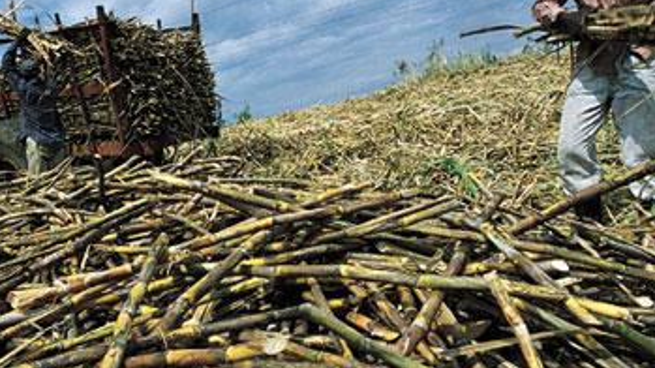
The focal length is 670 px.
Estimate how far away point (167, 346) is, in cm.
177.2
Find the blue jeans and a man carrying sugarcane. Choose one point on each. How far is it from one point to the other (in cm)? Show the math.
Blue jeans: at (627, 113), depth ~ 351.3 cm
Man carrying sugarcane: at (609, 62), depth ~ 353.0 cm
Gap across the image ~ 28.3 cm
Depth gap = 353.0 - 351.3 = 1.7 cm
Distance = sqrt(gap across the image**2 + depth gap**2) = sqrt(28.3**2 + 1.7**2) = 28.4 cm
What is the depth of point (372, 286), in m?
1.958
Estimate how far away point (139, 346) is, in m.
1.756
